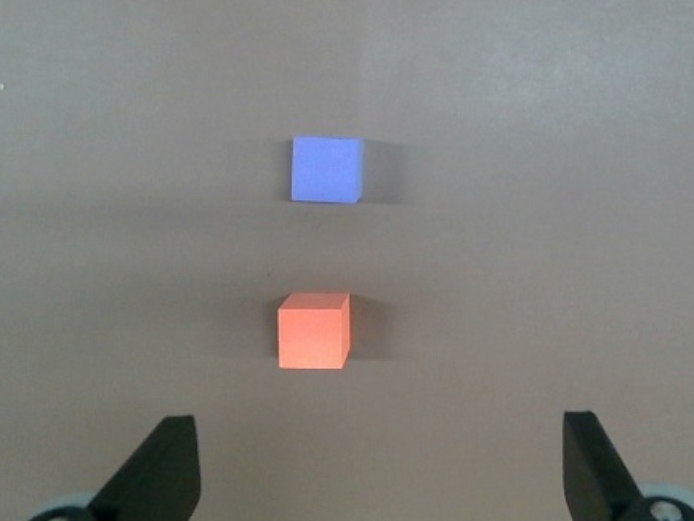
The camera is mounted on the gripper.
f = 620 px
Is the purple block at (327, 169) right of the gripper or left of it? Left.
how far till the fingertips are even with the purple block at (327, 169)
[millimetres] About 423 millimetres.
